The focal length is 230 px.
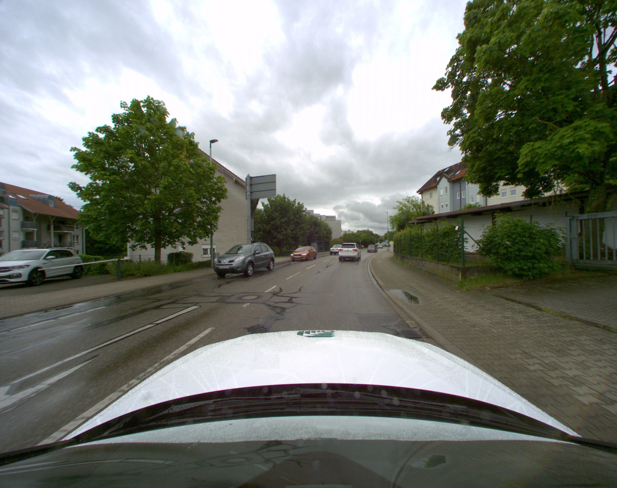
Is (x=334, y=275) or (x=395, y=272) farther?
(x=395, y=272)

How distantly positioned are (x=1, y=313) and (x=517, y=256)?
13373 millimetres

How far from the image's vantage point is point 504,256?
6.78 m

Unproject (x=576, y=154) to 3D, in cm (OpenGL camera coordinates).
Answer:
(537, 178, -471)

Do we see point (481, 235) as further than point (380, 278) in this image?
No

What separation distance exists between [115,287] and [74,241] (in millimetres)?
50501

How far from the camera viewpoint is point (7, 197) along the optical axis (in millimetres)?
31015

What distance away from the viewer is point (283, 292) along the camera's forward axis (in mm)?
7404

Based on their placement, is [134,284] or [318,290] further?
[134,284]

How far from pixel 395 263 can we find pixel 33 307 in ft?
57.0

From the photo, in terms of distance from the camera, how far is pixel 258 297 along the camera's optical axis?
6.58 metres

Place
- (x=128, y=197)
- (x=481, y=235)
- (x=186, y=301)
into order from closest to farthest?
(x=186, y=301) → (x=481, y=235) → (x=128, y=197)

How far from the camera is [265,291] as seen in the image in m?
7.51

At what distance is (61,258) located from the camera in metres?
10.9

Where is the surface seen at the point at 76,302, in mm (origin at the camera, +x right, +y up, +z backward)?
(-6794, -1688, -6627)

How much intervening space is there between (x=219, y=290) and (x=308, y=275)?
457 cm

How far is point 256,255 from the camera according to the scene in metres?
12.2

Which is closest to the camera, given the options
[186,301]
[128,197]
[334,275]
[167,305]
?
[167,305]

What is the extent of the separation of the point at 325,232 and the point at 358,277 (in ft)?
126

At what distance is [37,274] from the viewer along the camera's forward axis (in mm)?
9585

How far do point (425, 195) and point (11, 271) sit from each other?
58.4 m

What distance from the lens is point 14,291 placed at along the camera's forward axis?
26.8 ft

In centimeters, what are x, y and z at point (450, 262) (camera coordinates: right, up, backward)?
(547, -79, -917)
